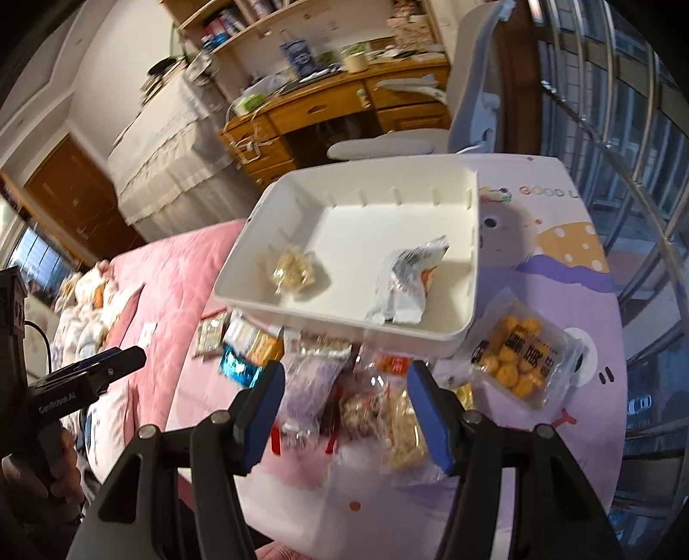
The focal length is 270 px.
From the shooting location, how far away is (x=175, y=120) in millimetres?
1049

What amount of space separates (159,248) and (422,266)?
49.47 inches

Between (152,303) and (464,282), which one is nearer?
(464,282)

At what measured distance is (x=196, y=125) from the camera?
1062 mm

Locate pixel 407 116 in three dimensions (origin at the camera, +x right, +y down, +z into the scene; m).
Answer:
(0.257, -0.754, 0.894)

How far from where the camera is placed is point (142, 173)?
135.9cm

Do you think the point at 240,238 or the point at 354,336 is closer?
the point at 354,336

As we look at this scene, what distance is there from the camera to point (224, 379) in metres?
0.361

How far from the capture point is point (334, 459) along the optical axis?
0.251m

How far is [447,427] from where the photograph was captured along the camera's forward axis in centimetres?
7.5

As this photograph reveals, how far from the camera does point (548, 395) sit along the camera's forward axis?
0.198m

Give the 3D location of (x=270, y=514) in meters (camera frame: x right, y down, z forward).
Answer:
(-0.092, 0.268, 0.234)

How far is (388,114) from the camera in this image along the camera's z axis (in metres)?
0.906

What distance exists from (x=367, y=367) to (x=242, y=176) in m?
1.533

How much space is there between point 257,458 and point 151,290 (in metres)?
1.116

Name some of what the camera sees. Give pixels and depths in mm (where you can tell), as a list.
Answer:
- wooden desk [327,104]: 910 mm
- white bin [472,259]
- silver packet [405,280]: 254 mm

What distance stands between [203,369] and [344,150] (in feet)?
1.710

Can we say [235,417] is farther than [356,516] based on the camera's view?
No
